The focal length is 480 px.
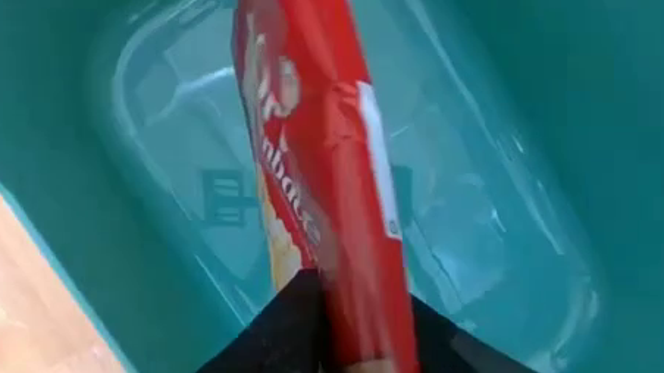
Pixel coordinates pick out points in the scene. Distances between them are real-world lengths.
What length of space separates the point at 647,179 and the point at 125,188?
7.41 inches

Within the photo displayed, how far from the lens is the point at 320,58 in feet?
0.24

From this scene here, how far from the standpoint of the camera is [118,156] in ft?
0.64

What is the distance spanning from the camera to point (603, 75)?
153mm

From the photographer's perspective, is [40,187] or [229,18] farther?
[229,18]

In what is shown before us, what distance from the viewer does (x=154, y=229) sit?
19.7 cm

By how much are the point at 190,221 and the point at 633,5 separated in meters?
0.17

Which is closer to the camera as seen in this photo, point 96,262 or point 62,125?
point 96,262

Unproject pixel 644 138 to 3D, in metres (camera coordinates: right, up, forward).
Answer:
(0.092, 0.014, 0.151)

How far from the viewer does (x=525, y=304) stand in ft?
0.72

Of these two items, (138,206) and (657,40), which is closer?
(657,40)

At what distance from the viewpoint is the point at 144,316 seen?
0.16 metres

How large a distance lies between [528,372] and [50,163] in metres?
0.16

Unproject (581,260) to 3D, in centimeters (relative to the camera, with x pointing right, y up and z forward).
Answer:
(10.8, -3.3, 21.8)

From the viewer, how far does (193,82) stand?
197mm

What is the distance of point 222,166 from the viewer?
0.20m

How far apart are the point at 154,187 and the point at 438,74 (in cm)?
12.9

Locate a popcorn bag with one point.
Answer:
(320, 159)
